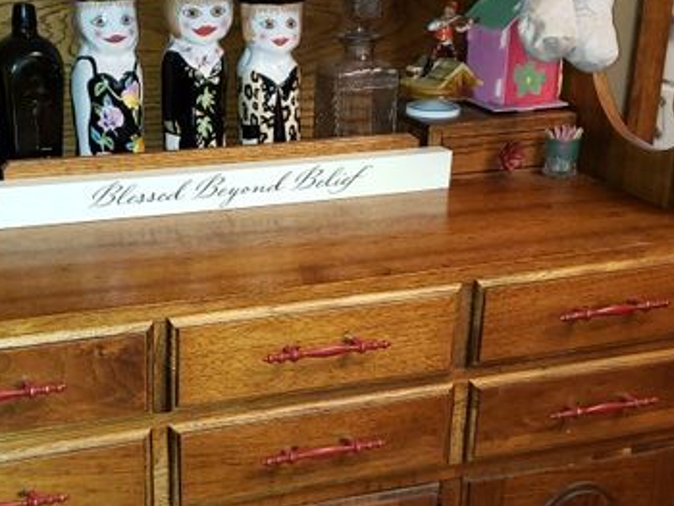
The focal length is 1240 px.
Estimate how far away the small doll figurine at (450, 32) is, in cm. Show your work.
Edges: (448, 2), (448, 61)
Real size ~ 8.8 cm
Apparent size = 61 - 2 = 59 px
Distance = focal length * real size / apparent size = 1240 * 8.8 / 59 = 184.9 cm
